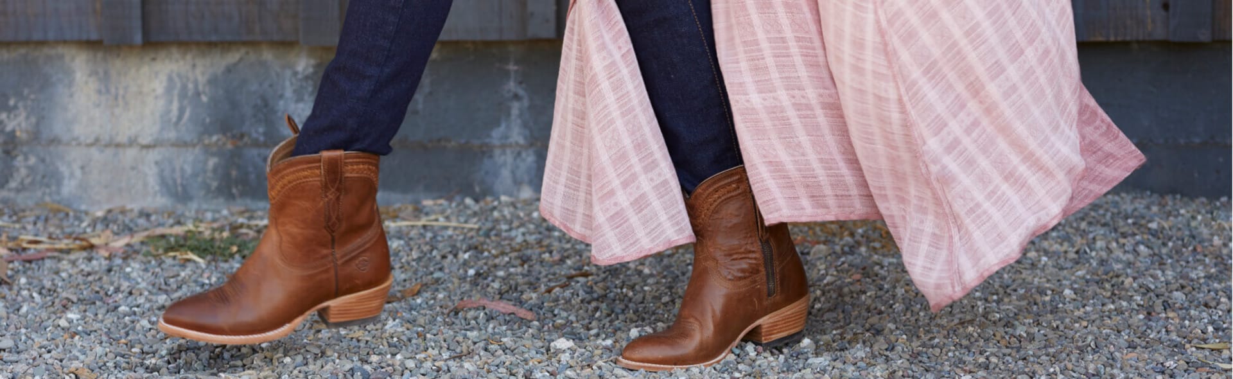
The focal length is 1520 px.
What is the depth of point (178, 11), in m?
2.666
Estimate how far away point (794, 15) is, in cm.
166.0
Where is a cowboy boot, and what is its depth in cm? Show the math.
Location: (301, 254)
Opposite edges: (217, 341), (377, 156)
Size in the image = √((377 − 217)² + (341 − 156)²) = 245 px
Physical size ≈ 27.9 cm
Depth = focal length × physical size ÷ size in the image = 1520 × 27.9 ÷ 245 = 173.1 cm
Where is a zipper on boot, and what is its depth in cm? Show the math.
Location: (765, 248)
Opposite edges: (751, 189), (773, 297)
Size in the image = √((773 − 751)² + (297 − 189)²) = 110 px
Physical size ≈ 12.7 cm
Depth = focal length × physical size ÷ size in the image = 1520 × 12.7 ÷ 110 = 175.5 cm
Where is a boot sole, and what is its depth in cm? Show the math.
Location: (325, 310)
Opposite edges: (160, 330), (387, 295)
Size in the image = √((387 − 160)² + (330 − 295)²) = 230 px
Physical size ≈ 27.2 cm
Depth = focal length × physical size ÷ size in the image = 1520 × 27.2 ÷ 230 = 179.8 cm
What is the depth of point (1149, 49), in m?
2.631
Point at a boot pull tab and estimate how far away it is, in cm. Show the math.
Location: (332, 188)
Opposite edges: (331, 151), (332, 234)
Size in the image = √((332 − 331)² + (234 − 151)²) = 83 px
Physical size ≈ 9.3 cm
Depth = focal length × physical size ÷ size in the image = 1520 × 9.3 ÷ 83 = 170.3 cm
